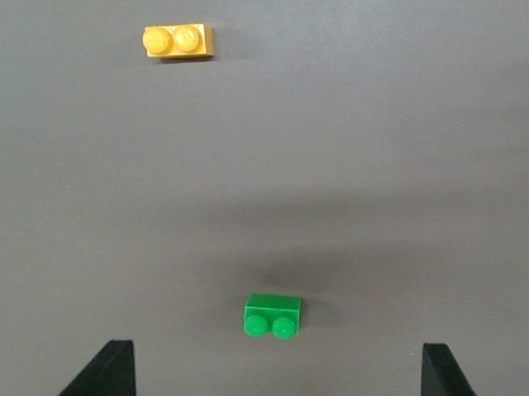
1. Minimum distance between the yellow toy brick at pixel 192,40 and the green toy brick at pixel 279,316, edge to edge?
Approximately 0.279 m
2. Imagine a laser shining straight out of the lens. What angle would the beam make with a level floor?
Approximately 76 degrees
